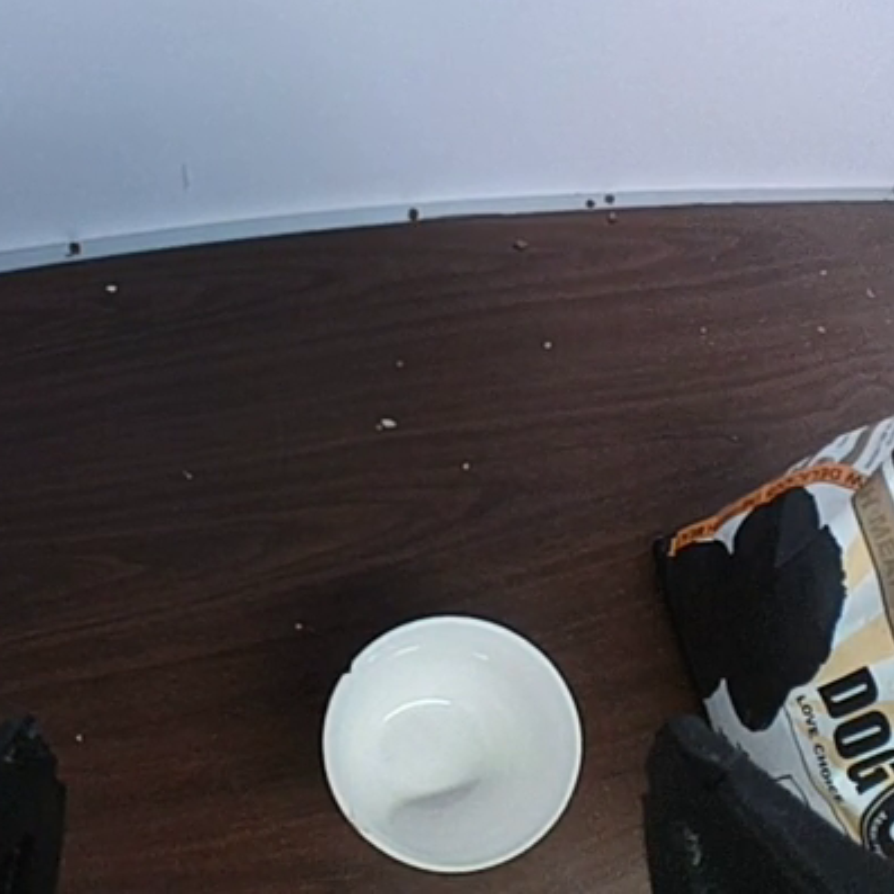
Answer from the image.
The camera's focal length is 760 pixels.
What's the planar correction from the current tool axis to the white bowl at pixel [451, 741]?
Right by 0.050 metres, down by 0.221 metres
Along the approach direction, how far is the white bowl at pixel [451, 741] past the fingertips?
0.177 metres
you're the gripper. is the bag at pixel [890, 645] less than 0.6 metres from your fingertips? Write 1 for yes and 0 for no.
1
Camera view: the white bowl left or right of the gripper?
Right
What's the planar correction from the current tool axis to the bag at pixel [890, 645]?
Right by 0.205 metres, down by 0.099 metres
